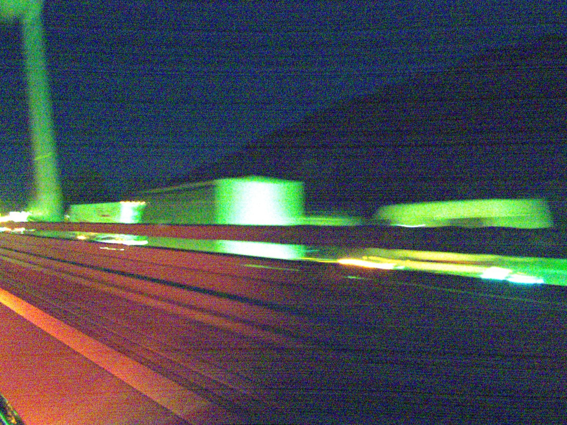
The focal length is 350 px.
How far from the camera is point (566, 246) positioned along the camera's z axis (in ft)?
6.39

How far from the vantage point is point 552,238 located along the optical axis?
194 cm

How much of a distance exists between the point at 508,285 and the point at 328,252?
1.18 metres

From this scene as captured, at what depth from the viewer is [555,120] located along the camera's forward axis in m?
69.2

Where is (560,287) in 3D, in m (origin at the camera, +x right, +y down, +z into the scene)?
(1.39, 0.37, 1.86)

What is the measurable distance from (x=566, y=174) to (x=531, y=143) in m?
9.42

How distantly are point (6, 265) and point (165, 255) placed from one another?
15.6 feet

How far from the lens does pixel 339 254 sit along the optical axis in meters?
2.79

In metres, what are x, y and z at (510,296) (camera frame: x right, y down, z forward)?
(1.21, 0.44, 1.97)

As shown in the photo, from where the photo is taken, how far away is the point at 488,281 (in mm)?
2034

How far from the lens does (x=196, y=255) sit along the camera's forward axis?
10496 mm

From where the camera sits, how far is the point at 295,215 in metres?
2.92

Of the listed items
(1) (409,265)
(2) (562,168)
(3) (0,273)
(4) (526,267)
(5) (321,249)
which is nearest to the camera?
(4) (526,267)

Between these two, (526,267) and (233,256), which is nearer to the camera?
(526,267)

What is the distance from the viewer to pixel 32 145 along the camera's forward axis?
10.1 m

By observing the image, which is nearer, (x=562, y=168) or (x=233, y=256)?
(x=233, y=256)

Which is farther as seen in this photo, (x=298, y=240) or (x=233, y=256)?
(x=233, y=256)

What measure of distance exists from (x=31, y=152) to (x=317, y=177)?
5301 centimetres

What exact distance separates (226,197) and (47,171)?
17.7ft

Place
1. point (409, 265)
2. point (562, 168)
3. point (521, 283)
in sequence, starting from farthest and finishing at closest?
point (562, 168), point (409, 265), point (521, 283)

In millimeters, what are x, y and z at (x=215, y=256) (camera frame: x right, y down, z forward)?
(-1961, 1218, 10043)

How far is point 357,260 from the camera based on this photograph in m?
2.64

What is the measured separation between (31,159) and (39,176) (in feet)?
2.73
